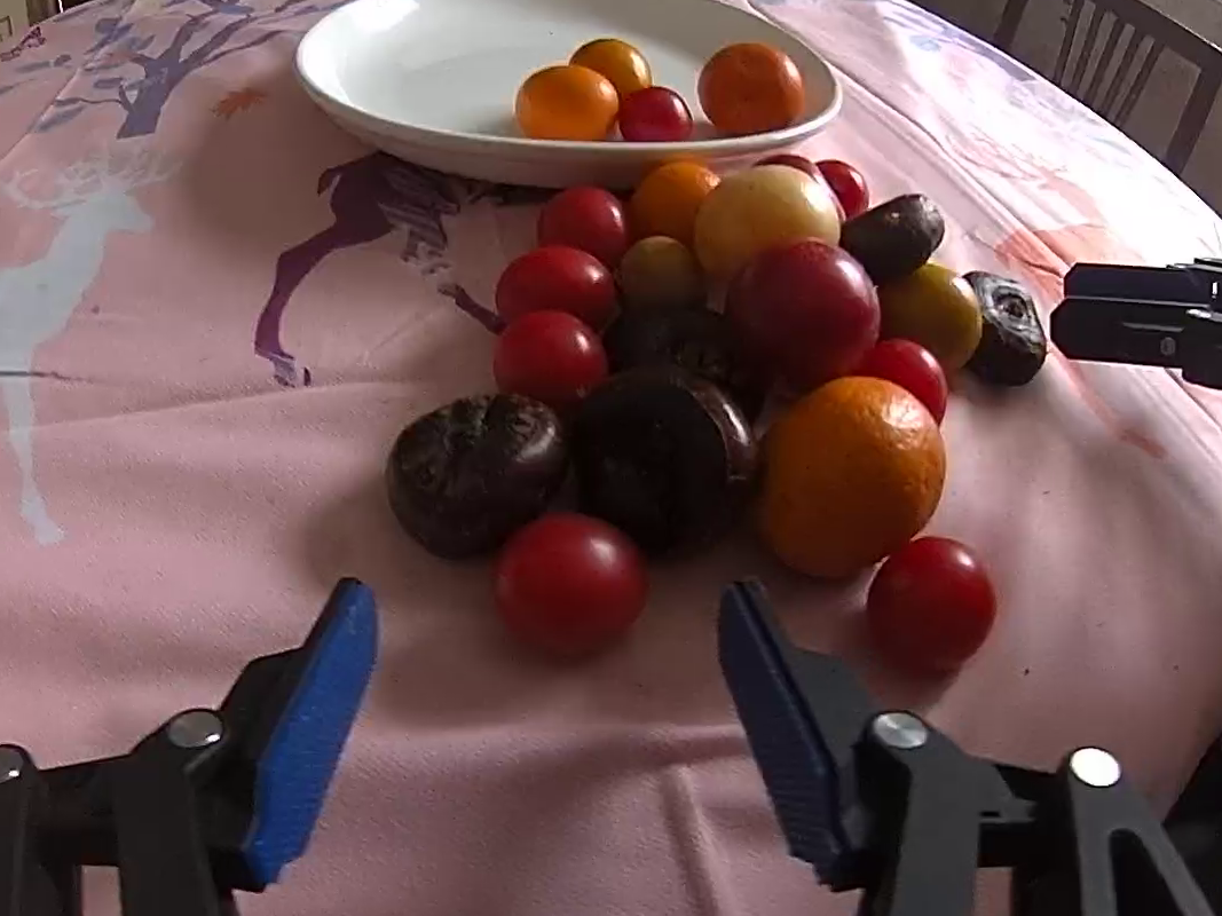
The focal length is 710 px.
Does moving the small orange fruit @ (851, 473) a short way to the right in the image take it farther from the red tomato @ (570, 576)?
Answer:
yes
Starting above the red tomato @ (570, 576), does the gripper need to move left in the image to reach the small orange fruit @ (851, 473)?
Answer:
no
